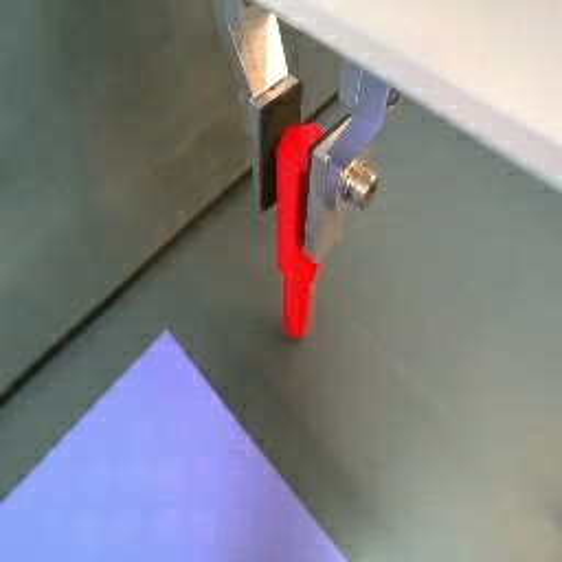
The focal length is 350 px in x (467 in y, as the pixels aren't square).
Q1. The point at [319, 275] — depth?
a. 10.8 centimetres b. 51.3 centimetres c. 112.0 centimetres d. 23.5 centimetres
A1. d

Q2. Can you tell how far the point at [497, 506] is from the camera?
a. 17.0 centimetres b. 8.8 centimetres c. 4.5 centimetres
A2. a

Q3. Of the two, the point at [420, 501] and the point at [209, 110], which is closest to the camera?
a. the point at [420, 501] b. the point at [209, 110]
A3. a

